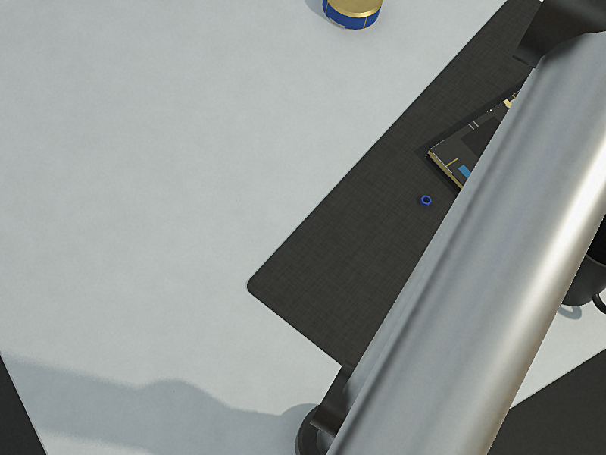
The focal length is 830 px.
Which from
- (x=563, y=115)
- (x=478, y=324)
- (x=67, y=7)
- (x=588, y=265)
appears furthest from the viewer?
(x=67, y=7)

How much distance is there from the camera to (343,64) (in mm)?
1173

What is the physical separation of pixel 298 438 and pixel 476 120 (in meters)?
0.504

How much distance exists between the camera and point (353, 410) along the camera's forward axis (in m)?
0.318

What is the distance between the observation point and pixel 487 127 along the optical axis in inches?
44.26

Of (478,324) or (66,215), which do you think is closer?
(478,324)

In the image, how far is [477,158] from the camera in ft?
3.603

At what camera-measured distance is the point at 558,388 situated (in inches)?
74.68

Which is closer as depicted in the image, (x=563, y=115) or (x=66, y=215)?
(x=563, y=115)

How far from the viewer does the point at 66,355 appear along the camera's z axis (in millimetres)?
930

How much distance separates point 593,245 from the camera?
1051 mm

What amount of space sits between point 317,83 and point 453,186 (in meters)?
0.239

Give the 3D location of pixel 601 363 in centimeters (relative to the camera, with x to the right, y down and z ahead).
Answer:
(70.3, 32.0, 194.0)

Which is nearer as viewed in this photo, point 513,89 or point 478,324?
point 478,324

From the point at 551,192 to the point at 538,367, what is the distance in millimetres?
729

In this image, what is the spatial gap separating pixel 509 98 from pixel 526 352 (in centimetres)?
89.4

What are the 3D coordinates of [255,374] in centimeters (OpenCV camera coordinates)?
(-5.4, 16.8, 94.8)

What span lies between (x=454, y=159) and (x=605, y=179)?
774 millimetres

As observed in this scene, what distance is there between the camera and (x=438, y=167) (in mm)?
1100

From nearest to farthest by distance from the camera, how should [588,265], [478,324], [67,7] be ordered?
[478,324] → [588,265] → [67,7]

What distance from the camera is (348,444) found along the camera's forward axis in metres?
0.305

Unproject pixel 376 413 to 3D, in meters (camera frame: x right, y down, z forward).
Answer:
(0.027, 0.068, 0.304)

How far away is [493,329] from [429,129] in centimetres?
85.6
